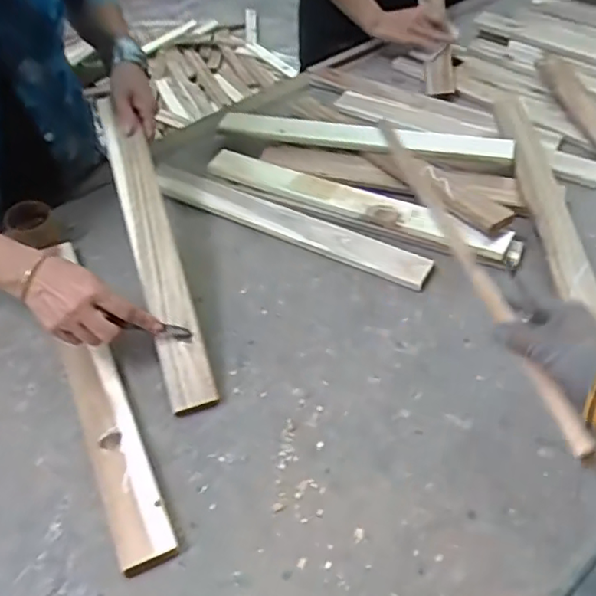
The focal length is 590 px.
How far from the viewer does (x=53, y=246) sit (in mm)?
799

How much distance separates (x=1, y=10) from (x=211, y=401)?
1.653 feet

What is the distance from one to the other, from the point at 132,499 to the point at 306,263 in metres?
0.375

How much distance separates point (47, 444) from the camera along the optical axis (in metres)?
0.613

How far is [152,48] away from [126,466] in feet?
8.189

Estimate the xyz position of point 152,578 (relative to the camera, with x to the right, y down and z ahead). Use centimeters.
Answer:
(-12.8, 24.8, 52.6)

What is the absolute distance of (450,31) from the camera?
1114 mm

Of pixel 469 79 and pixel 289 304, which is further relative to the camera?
pixel 469 79

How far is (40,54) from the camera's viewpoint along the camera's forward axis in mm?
741

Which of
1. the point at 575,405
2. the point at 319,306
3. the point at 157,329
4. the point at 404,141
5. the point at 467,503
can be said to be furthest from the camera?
the point at 404,141

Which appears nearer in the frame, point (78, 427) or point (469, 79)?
point (78, 427)

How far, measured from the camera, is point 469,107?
104.7 centimetres

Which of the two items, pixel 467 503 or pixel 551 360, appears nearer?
pixel 551 360

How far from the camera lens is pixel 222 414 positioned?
0.639 metres

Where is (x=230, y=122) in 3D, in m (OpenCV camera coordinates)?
(-0.106, -0.278, 0.943)

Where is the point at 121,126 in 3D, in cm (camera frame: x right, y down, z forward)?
(-23.4, -22.8, 78.6)

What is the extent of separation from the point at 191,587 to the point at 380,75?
915 millimetres

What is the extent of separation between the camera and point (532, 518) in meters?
0.565

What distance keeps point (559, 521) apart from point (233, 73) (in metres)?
2.357

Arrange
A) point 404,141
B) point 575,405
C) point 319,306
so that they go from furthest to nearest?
1. point 404,141
2. point 319,306
3. point 575,405

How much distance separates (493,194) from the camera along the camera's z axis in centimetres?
84.4

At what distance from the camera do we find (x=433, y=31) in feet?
3.578

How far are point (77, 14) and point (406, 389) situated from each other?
697 millimetres
